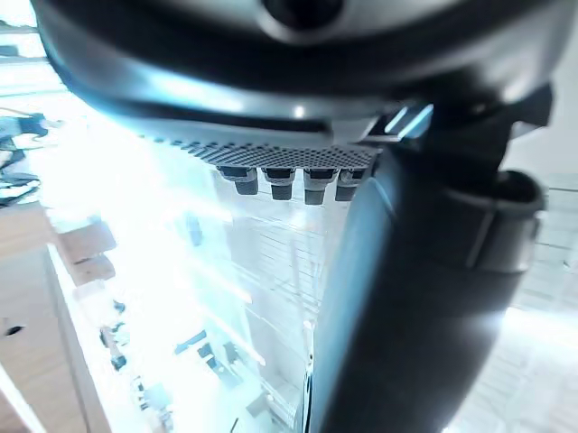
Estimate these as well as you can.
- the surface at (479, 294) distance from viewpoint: 43 millimeters
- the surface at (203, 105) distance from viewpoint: 48 millimeters
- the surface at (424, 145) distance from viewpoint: 46 millimeters
